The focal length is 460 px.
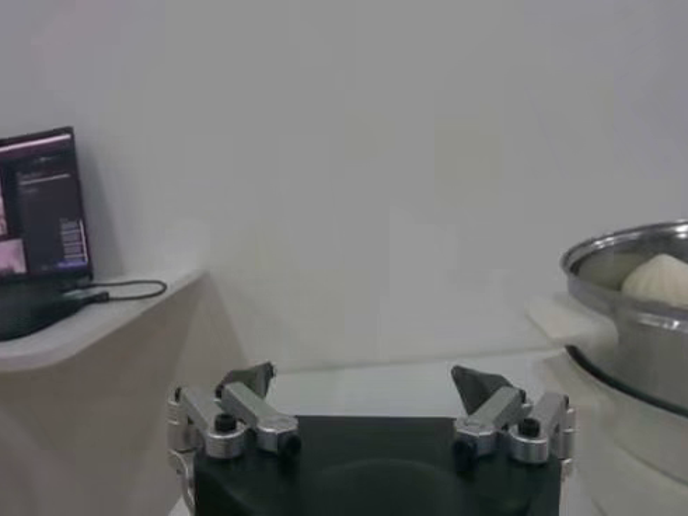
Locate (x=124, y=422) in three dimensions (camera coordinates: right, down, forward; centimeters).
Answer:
(-41.5, 31.0, 86.5)

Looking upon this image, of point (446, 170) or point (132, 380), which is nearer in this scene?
point (446, 170)

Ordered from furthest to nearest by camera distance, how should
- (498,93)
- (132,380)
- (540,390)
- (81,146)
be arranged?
(132,380) → (81,146) → (498,93) → (540,390)

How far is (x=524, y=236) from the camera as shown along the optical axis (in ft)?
2.288

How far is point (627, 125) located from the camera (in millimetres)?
651

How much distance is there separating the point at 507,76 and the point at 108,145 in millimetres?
651

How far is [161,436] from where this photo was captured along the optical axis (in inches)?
33.74

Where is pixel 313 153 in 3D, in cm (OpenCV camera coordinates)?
(-4.8, -16.4, 72.7)

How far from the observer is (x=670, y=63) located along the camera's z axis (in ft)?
2.069

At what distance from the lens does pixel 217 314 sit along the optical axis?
79.7 cm

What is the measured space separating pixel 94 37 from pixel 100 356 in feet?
1.818

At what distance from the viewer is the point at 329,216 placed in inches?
29.10

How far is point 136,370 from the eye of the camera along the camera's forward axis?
841 millimetres

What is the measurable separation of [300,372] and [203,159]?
1.270 feet

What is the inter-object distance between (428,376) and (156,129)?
59.0 centimetres

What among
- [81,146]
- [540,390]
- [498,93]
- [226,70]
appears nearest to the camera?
[540,390]

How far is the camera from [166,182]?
77.4 centimetres

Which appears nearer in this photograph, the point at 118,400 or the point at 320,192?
the point at 320,192

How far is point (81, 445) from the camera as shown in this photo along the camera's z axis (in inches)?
35.02

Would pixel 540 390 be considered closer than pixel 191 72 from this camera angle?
Yes

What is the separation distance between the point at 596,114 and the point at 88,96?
80.2 cm

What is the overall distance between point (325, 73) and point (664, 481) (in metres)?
0.636

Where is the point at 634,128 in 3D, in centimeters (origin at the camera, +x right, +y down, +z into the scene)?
(41.5, -18.5, 65.1)
